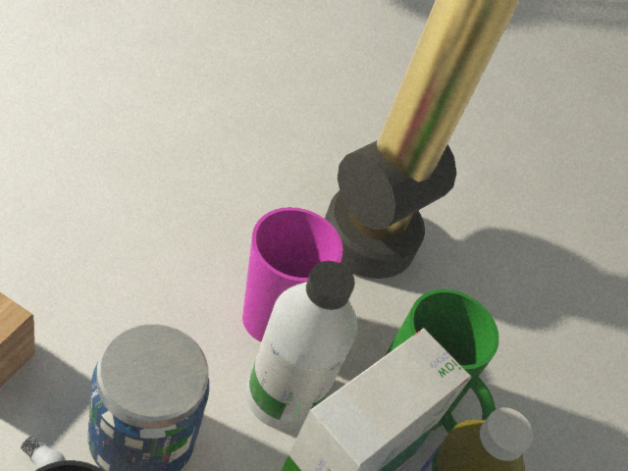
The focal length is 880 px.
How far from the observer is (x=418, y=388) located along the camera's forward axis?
0.496m

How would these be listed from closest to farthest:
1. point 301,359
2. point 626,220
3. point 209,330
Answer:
point 301,359
point 209,330
point 626,220

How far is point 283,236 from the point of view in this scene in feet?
2.247

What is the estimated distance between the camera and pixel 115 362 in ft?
1.824

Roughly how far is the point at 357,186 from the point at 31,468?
32.7 centimetres

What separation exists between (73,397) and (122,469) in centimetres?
8.1

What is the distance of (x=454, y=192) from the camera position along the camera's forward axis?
0.868 m

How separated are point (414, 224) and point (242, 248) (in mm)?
154

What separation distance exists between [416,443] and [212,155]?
377 mm

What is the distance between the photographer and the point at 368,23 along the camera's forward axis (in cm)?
100.9

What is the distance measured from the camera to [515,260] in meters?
0.830

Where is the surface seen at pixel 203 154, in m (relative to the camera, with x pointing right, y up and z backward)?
(-0.104, 0.076, -0.823)

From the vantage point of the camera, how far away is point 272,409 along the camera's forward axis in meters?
0.646

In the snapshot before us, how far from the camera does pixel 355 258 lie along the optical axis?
75.7cm

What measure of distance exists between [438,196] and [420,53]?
150 mm

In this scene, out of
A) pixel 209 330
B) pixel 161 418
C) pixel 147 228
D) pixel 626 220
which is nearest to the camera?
pixel 161 418

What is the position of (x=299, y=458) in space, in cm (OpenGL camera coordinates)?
(-0.8, -12.9, -50.6)

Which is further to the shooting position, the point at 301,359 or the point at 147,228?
the point at 147,228

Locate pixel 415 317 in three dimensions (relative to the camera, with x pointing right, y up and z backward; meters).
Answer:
(0.078, -0.063, -0.669)

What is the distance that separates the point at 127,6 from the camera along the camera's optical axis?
0.930 meters

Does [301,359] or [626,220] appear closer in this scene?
[301,359]

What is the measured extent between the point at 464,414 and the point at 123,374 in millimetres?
296

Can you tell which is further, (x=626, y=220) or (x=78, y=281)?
(x=626, y=220)
